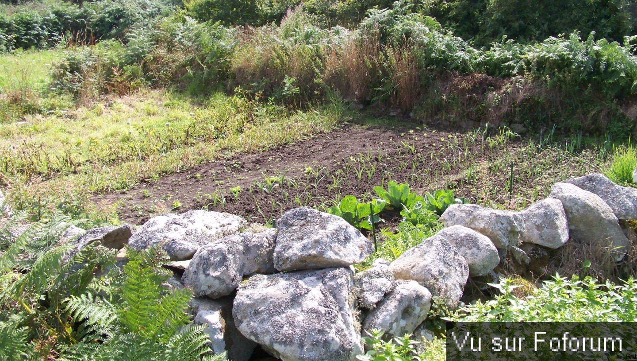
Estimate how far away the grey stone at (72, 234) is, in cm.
358.6
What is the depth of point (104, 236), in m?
3.457
